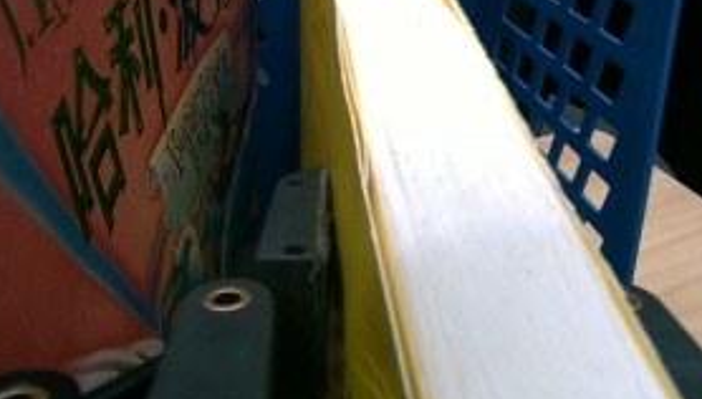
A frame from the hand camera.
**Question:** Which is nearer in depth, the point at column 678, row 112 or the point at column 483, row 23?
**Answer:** point at column 483, row 23

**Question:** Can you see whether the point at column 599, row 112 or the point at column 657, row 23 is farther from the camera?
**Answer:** point at column 599, row 112

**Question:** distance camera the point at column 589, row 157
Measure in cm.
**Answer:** 19.7

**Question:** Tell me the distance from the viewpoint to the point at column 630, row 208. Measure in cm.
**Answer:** 17.9

